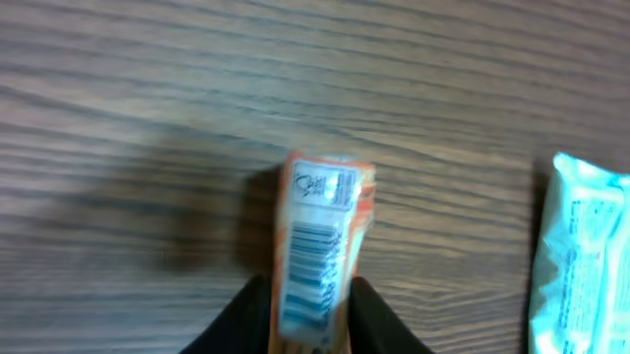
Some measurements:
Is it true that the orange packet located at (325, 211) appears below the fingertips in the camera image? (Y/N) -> N.
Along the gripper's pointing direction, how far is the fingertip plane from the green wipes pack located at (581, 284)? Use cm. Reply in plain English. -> The fingertips would come level with the green wipes pack located at (581, 284) after a forward move of 5 centimeters.
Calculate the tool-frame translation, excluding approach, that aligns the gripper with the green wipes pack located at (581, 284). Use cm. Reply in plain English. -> The alignment correction needed for the green wipes pack located at (581, 284) in the gripper's own frame is 14 centimeters to the right and 5 centimeters down.
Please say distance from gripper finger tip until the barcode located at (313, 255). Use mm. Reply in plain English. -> The straight-line distance between the gripper tips and the barcode located at (313, 255) is 23 millimeters.
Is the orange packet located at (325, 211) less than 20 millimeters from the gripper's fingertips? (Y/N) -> N
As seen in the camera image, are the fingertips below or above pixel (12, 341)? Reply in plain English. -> The fingertips appear above pixel (12, 341) in the camera image.
